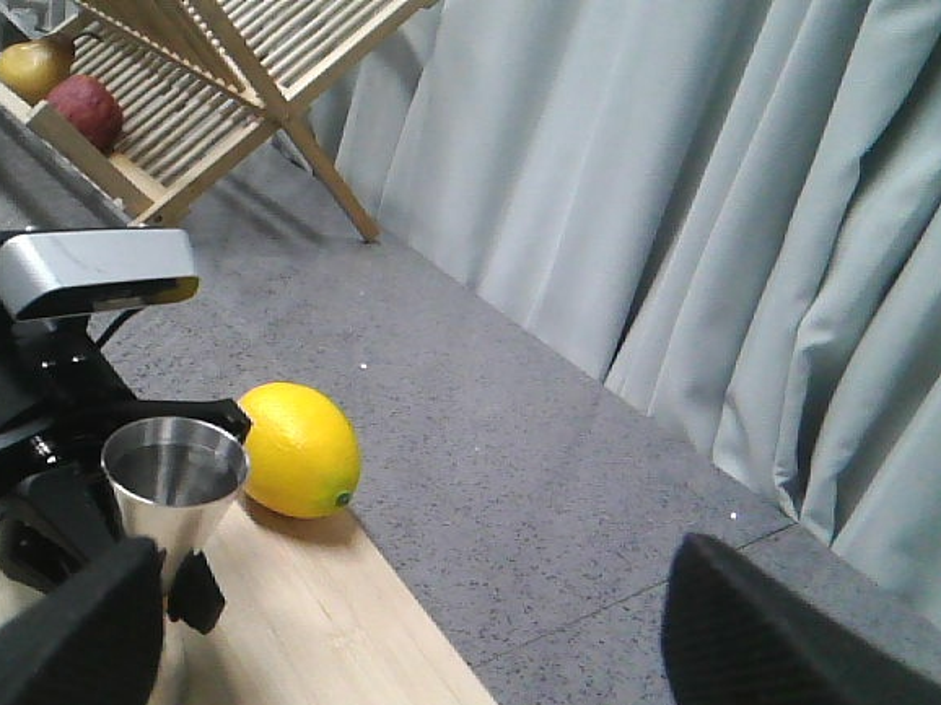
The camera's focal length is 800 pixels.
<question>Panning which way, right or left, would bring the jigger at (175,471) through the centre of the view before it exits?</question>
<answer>Left.</answer>
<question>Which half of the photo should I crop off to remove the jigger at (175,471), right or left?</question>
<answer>Left.</answer>
